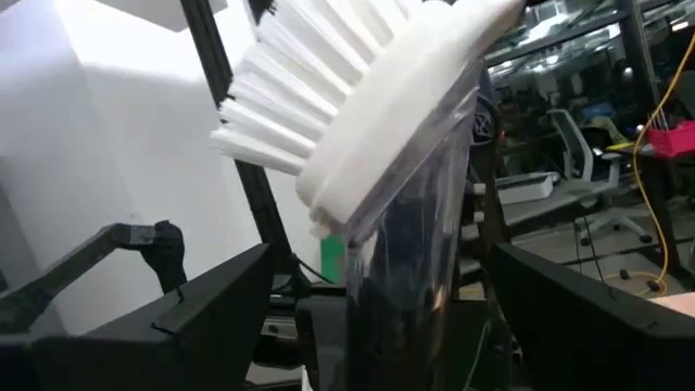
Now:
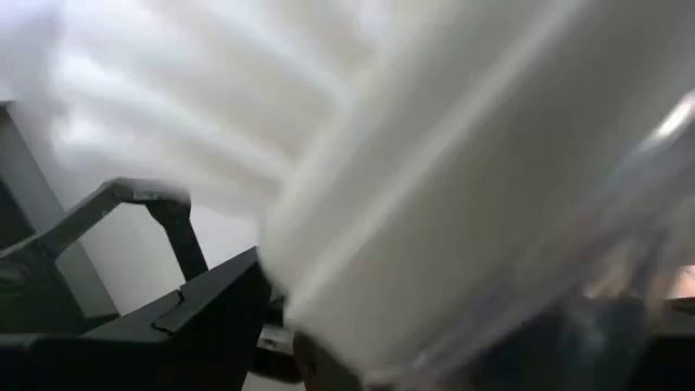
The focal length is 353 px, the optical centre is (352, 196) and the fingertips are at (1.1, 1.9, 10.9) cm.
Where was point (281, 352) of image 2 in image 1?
[283, 338]
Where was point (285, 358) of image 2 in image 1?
[287, 347]
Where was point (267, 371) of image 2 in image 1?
[269, 362]
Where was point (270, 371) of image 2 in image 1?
[272, 362]
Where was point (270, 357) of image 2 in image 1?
[273, 346]
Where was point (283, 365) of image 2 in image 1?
[286, 354]
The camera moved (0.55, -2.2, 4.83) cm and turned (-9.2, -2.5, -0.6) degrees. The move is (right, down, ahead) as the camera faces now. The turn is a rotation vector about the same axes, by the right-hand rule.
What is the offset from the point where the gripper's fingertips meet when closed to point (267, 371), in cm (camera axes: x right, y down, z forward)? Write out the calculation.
In image 1: (269, 362)
Lens distortion: small
Corrected for the turn = (269, 362) rotated by (9.2, 2.5, 0.6) degrees = (288, 295)
Shift in y = 295 - 371 = -76 px
Pixels from centre = 295 - 196 = 99 px
Depth = (focal length · move down - pixels from centre · move ahead) / shift = (353 · (-2.2) - 99 · 4.83) / (-76) = (-776.6 - 478.17) / (-76) = -1254.77 / (-76) = 16.5 cm
Right of the camera ≈ -4.0 cm
Down from the camera ≈ 8.3 cm
From the fingertips = (right, down, depth) - fingertips = (-4.0, 8.3, 16.5) - (1.1, 1.9, 10.9) = (-5.1, 6.4, 5.6) cm
Between the fingers? no
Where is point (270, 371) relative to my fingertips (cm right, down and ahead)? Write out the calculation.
In image 1: (272, 362)
Lens distortion: small
Corrected for the turn = (272, 362) rotated by (9.2, 2.5, 0.6) degrees = (291, 295)
Shift in y = 295 - 371 = -76 px
Pixels from centre = 295 - 196 = 99 px
Depth = (focal length · move down - pixels from centre · move ahead) / shift = (353 · (-2.2) - 99 · 4.83) / (-76) = (-776.6 - 478.17) / (-76) = -1254.77 / (-76) = 16.5 cm
Right of the camera ≈ -3.9 cm
Down from the camera ≈ 8.3 cm
From the fingertips = (right, down, depth) - fingertips = (-3.9, 8.3, 16.5) - (1.1, 1.9, 10.9) = (-5.0, 6.4, 5.6) cm
Between the fingers? no
